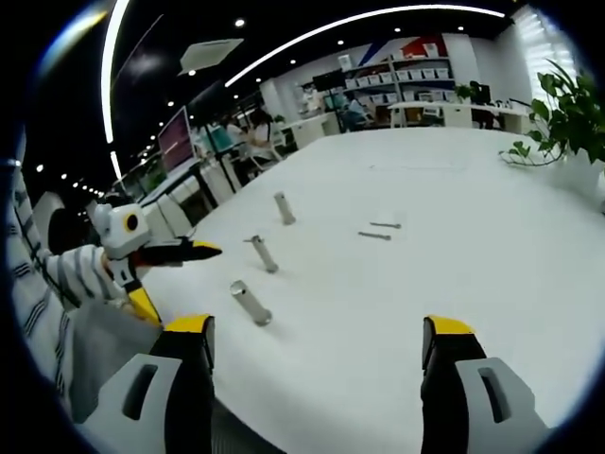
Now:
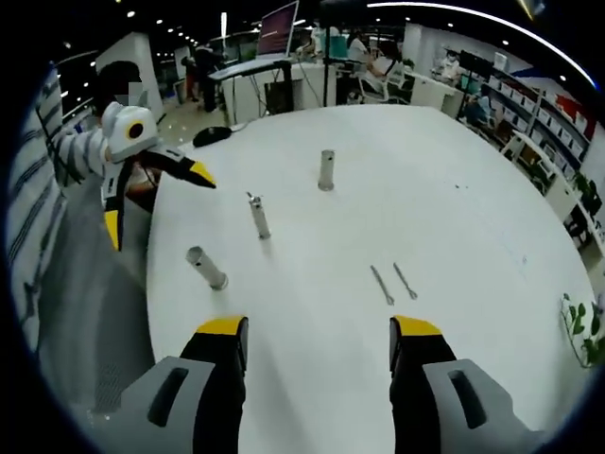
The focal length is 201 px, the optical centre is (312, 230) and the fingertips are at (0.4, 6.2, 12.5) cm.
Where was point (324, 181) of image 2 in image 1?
[287, 217]
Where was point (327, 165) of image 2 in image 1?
[283, 203]
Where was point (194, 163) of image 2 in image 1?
[193, 241]
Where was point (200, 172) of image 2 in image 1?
[204, 244]
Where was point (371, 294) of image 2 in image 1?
[370, 247]
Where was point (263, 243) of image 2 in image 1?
[275, 275]
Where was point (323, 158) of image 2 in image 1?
[277, 200]
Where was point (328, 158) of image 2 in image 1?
[281, 197]
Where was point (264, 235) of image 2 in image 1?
[272, 268]
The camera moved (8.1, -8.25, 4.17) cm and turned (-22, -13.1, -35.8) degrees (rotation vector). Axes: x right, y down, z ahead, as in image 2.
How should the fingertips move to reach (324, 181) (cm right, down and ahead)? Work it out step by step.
Match in image 1: (287, 217)
Lens distortion: small
Corrected for the turn = (287, 217) rotated by (22, 13.1, 35.8) degrees = (370, 139)
Parallax in x = 370 - 324 = 46 px
Pixels from centre = 370 - 312 = 58 px
Depth = (focal length * move right - pixels from centre * move ahead) / parallax = (201 * 8.1 - 58 * 4.17) / 46 = (1628.1 - 241.86) / 46 = 1386.24 / 46 = 30.1 cm
Right of the camera ≈ 1.9 cm
Down from the camera ≈ -7.6 cm
Offset = (right, down, depth) - fingertips = (1.9, -7.6, 30.1) - (0.4, 6.2, 12.5) = (1.5, -13.8, 17.6) cm
Between the fingers? no
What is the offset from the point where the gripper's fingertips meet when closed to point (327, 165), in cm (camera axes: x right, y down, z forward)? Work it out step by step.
Match in image 1: (283, 203)
Lens distortion: small
Corrected for the turn = (283, 203) rotated by (22, 13.1, 35.8) degrees = (377, 121)
Parallax in x = 377 - 327 = 50 px
Pixels from centre = 377 - 312 = 65 px
Depth = (focal length * move right - pixels from centre * move ahead) / parallax = (201 * 8.1 - 65 * 4.17) / 50 = (1628.1 - 271.05) / 50 = 1357.05 / 50 = 27.1 cm
Right of the camera ≈ 2.1 cm
Down from the camera ≈ -9.3 cm
Offset = (right, down, depth) - fingertips = (2.1, -9.3, 27.1) - (0.4, 6.2, 12.5) = (1.7, -15.5, 14.6) cm
Between the fingers? no
